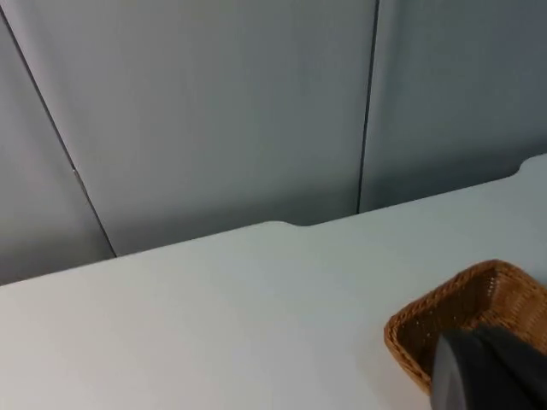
Q1. how far away is the basket at <445, 312> from the camera in this shot
[cm] Roughly is fine.
A1. 62 cm.

Q2. Depth reading at point <161, 304>? [cm] Roughly is fine.
A2. 70 cm.

Q3. i need the depth for point <93, 96>
[cm] Roughly is fine.
A3. 62 cm.

Q4. Report the depth value at point <295, 55>. [cm] Roughly is fine.
A4. 64 cm.

Q5. is point <269, 210> nearer to camera compared to point <39, 184>
Answer yes or no.
A5. No.

